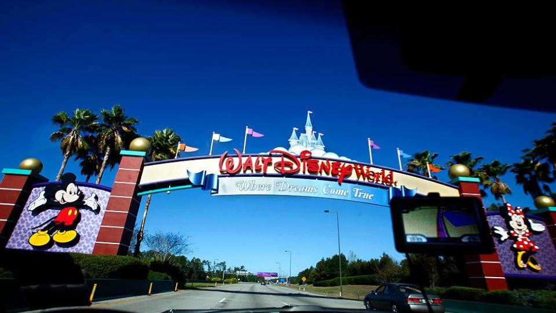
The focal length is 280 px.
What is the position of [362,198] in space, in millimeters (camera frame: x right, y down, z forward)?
(6026, 3003, 20094)

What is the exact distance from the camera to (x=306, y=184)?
19734 mm

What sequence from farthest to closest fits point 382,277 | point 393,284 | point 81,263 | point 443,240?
point 382,277 > point 81,263 > point 393,284 > point 443,240

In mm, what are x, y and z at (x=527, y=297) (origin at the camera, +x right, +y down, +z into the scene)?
(10874, 6111, 12227)

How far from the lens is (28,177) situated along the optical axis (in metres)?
17.7

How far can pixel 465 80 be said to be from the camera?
2846 mm

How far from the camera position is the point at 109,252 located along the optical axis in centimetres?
1616

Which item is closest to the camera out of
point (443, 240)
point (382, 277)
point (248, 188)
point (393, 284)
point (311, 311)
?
point (443, 240)

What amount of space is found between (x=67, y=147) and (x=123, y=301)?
21237 mm

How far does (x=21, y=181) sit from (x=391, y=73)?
22648 millimetres

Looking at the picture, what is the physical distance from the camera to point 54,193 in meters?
17.5

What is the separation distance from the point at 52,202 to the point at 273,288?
140 ft

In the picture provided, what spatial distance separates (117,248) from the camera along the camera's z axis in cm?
1631

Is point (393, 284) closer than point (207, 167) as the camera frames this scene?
Yes

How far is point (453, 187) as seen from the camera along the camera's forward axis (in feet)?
66.1

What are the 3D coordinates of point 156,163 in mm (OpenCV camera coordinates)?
(-8603, 470, 19828)

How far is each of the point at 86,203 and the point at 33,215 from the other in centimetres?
301

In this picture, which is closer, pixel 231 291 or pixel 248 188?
pixel 248 188

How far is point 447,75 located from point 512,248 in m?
21.2

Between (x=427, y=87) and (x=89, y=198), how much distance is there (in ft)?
65.6

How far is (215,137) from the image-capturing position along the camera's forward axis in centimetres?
2164

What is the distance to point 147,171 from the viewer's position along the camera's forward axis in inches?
763
